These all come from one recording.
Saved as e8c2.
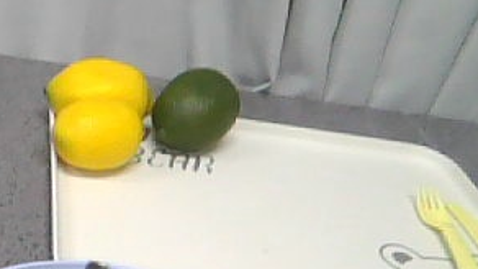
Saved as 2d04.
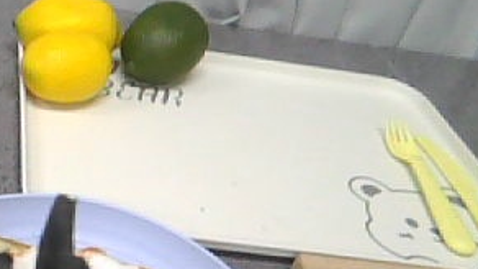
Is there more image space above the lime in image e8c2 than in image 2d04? Yes
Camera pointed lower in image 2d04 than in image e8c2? Yes
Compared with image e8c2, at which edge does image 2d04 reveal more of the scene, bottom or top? Bottom
